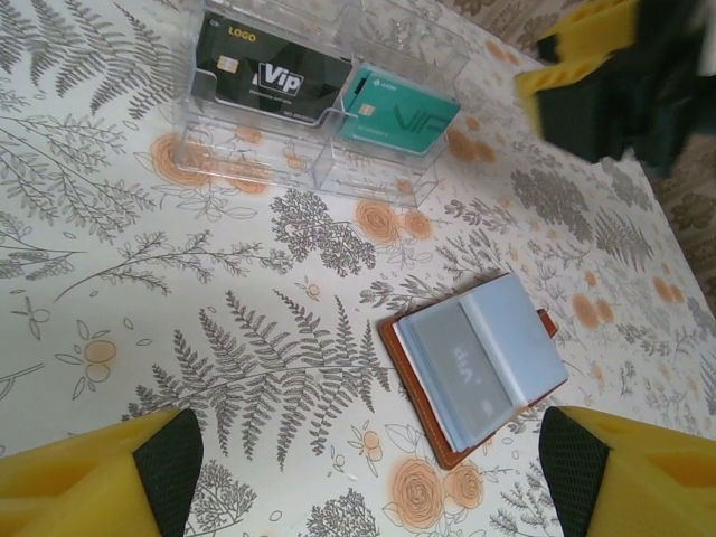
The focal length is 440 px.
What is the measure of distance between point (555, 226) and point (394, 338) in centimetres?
30.2

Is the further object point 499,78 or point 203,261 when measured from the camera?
point 499,78

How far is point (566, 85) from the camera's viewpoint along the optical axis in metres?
0.23

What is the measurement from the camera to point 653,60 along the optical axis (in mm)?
202

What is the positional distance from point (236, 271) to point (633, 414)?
402 mm

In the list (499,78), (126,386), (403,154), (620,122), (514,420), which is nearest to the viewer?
(126,386)

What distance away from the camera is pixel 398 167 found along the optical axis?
1.273ft

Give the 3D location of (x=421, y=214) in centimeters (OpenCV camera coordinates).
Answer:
(5.2, -4.8, 37.9)

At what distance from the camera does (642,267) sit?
22.95 inches

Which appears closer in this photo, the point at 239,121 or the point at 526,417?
the point at 239,121

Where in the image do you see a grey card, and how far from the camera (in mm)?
(453, 375), 302 mm

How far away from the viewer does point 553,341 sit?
403mm

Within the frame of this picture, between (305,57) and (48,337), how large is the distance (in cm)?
20.9

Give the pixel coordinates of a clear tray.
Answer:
[369, 180]

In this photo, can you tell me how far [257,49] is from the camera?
0.842 feet

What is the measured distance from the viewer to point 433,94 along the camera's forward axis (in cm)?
32.5

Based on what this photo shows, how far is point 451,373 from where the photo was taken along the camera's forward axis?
0.30 meters

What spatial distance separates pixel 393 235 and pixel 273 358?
0.15 metres

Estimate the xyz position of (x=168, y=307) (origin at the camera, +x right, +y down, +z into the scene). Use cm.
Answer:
(-10.3, 2.0, 23.2)
